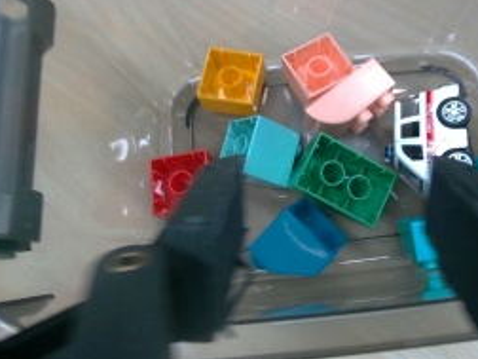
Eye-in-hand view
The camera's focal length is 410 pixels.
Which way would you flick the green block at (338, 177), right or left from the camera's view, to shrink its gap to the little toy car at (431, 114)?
right

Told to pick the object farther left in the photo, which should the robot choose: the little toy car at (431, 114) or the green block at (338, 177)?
the green block

